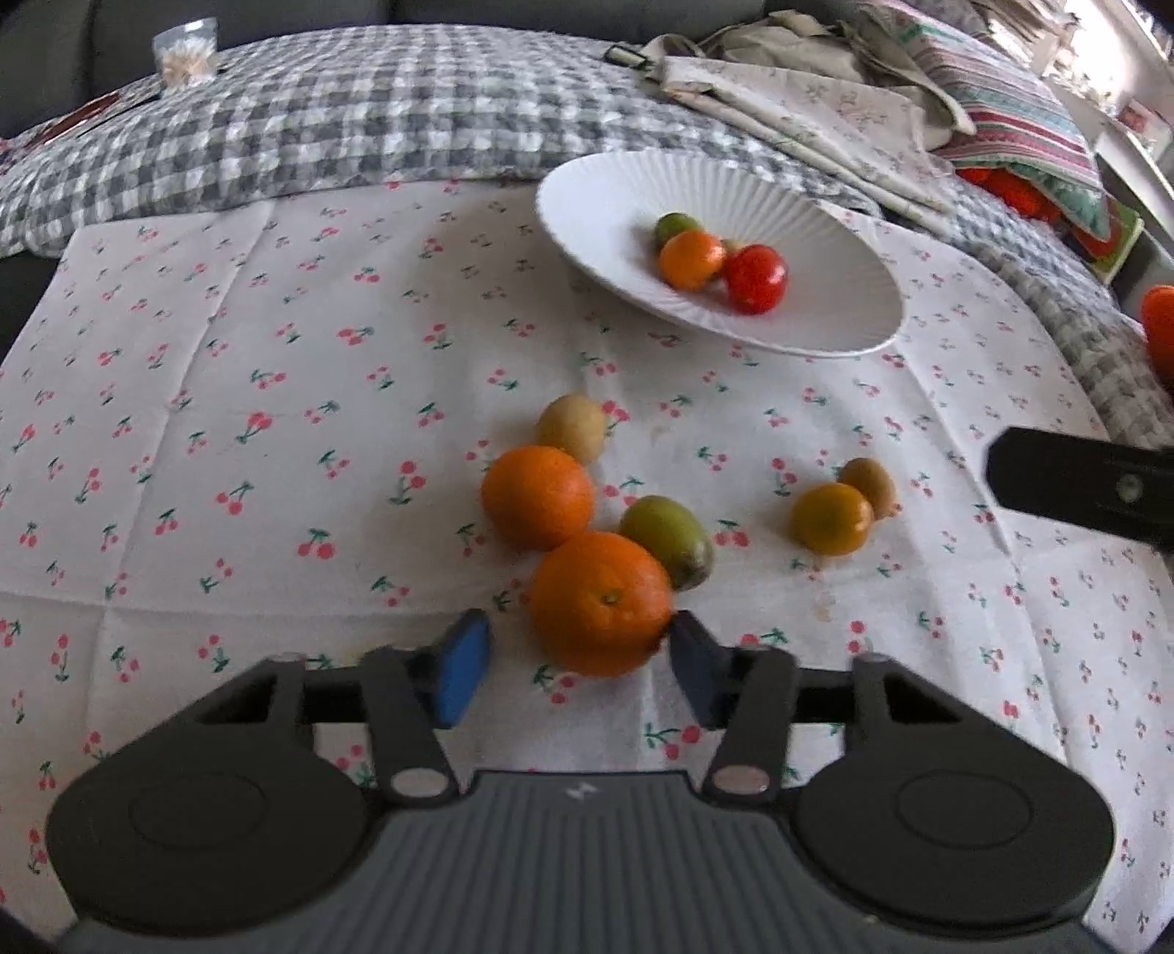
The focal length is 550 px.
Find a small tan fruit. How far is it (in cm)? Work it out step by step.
Position in the image: (572, 425)
Edges: (544, 411), (605, 440)
Apparent size = √((605 − 544)² + (440 − 411)²) = 68 px
True size ≈ 2.5 cm
Depth = focal length × true size ÷ apparent size = 550 × 2.5 ÷ 68 = 20.2 cm
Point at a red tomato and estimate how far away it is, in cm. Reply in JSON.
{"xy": [756, 273], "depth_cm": 26.1}
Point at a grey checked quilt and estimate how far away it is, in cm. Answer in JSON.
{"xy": [365, 104], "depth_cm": 30.0}
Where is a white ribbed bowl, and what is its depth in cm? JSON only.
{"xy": [841, 306], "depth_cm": 27.6}
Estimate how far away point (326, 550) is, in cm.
17.9
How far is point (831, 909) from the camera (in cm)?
3.8
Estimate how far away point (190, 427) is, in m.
0.197
